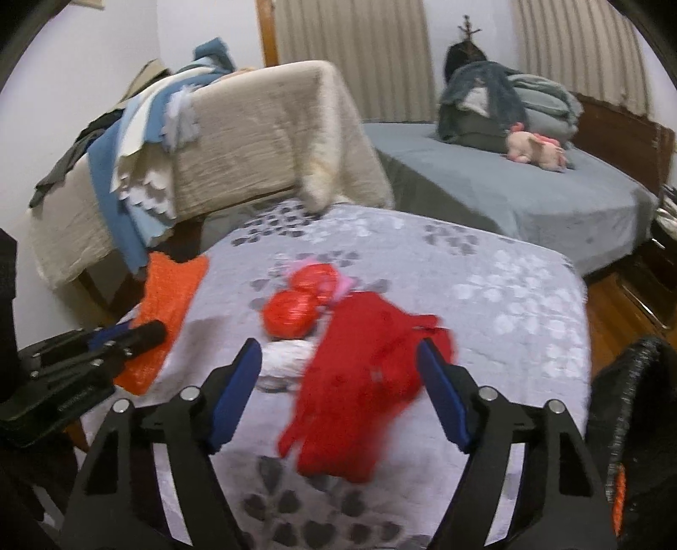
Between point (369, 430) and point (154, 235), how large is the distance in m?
0.481

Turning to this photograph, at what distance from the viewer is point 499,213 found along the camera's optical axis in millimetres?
521

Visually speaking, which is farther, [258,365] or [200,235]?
[200,235]

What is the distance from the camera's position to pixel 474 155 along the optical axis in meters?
0.901

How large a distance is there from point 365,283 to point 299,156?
0.341 m

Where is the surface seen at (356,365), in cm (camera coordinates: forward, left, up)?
(15.8, -1.0, -5.6)

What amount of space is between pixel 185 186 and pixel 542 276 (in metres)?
0.655

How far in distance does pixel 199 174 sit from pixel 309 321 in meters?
0.422

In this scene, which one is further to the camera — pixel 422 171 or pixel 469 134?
pixel 469 134

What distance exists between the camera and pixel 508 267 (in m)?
0.288

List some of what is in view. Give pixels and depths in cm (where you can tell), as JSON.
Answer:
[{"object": "pink plush toy", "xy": [533, 150], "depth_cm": 78.4}, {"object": "crumpled red plastic bag", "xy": [296, 313], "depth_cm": 23.8}, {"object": "grey cover", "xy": [550, 203], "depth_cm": 53.5}, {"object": "red cloth", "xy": [360, 381], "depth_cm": 15.1}, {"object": "black trash bag", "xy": [635, 402]}]

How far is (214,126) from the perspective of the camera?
1.304 ft

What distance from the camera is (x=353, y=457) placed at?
0.144 metres

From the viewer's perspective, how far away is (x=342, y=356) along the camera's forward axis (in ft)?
0.547

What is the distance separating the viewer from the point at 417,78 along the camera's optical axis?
189.5 cm

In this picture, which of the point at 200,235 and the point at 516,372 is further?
the point at 200,235

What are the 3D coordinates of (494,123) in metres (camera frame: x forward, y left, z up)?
(0.940, -0.759, 0.757)

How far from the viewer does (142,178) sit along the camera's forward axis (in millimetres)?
354
